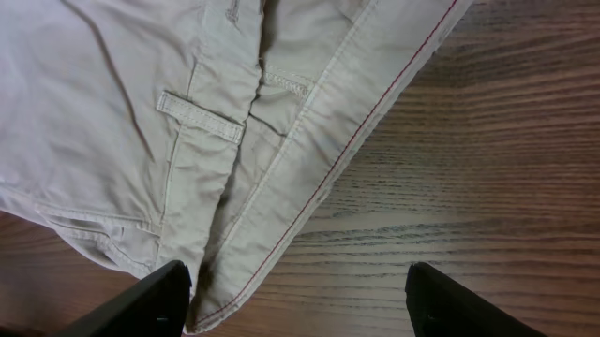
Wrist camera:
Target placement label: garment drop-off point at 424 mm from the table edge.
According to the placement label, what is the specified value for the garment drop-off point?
The specified value for the garment drop-off point is 424 mm.
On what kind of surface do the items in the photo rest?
They rest on a brown surface with a wood-grain appearance.
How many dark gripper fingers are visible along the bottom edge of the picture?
Two gripper fingers.
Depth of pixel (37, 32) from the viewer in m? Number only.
0.218
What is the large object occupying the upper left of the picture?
It is a light grey fabric item, apparently a garment, with visible stitched seams.
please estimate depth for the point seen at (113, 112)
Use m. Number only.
0.222
